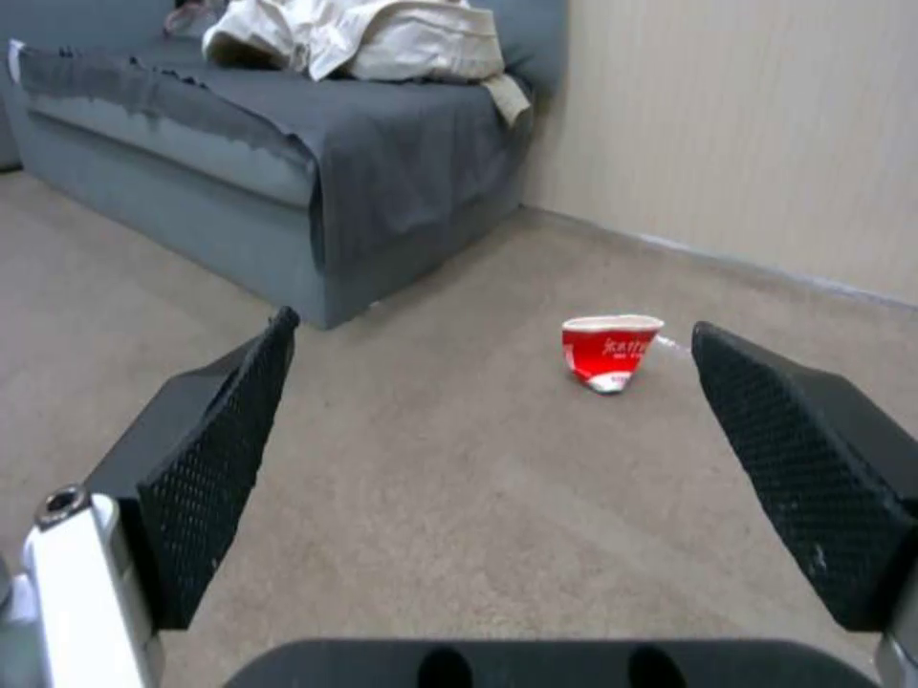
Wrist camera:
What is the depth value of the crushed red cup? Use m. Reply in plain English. The z-distance from the camera to the crushed red cup is 0.720 metres.
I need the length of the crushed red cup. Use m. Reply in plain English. The longest visible dimension of the crushed red cup is 0.131 metres.
